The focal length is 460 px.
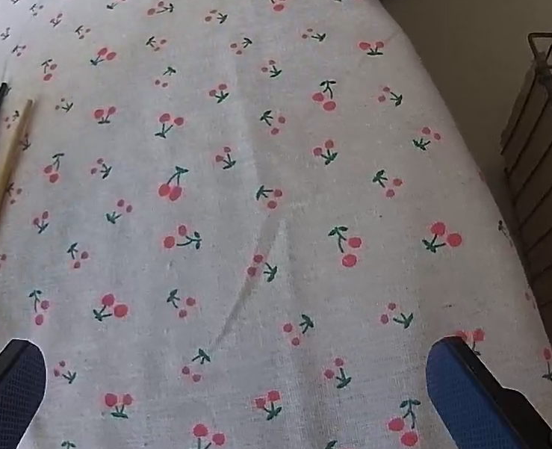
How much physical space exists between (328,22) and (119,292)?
178 mm

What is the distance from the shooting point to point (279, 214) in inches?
7.98

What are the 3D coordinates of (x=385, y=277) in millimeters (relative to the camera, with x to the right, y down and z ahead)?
(45, 22, 185)

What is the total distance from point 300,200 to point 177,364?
8.9cm

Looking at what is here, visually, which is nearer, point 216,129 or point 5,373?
point 5,373

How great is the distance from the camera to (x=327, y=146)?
0.690ft

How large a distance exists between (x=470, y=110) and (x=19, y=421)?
0.57m

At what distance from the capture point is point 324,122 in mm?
215

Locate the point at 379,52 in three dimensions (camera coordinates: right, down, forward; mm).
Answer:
(55, -89, 225)

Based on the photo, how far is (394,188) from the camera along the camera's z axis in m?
0.20

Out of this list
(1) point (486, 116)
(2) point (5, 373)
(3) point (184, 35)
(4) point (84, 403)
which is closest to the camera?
(2) point (5, 373)

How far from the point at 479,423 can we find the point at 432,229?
11.4cm

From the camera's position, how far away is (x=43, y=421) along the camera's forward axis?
0.18 m

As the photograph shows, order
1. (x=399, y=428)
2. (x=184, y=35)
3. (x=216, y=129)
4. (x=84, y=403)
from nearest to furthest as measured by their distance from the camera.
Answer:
(x=399, y=428)
(x=84, y=403)
(x=216, y=129)
(x=184, y=35)

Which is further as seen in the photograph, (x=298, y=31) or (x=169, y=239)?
(x=298, y=31)

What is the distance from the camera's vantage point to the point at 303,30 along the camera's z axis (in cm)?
23.7

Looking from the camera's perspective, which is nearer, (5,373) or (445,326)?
(5,373)

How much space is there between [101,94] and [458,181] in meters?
0.20

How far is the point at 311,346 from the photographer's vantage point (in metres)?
0.18

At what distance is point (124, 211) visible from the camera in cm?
21.5

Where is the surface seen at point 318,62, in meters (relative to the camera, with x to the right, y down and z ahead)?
(0.023, -0.084, 0.228)

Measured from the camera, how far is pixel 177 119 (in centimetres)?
22.8

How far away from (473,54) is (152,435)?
0.60 m
